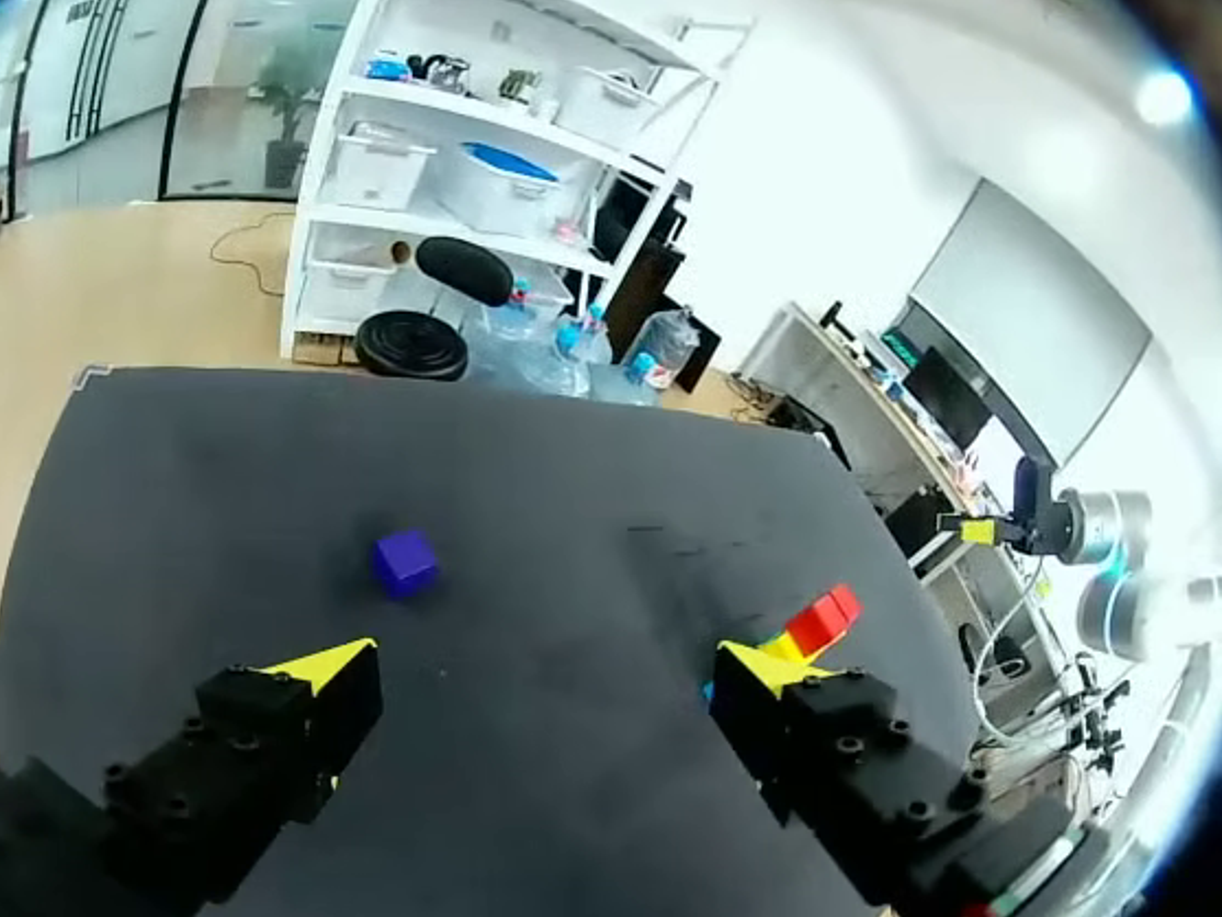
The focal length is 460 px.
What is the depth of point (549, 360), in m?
1.324
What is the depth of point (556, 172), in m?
1.595
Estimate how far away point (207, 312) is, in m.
1.410
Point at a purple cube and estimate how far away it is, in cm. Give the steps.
Position in the image: (406, 567)
Endpoints: (394, 536), (416, 591)
Span in pixels = sqrt((416 - 394)**2 + (591 - 536)**2) = 59 px
Actual span ~ 3.8 cm
Distance from the camera = focal length * actual span / span in pixels = 460 * 3.8 / 59 = 29.6 cm
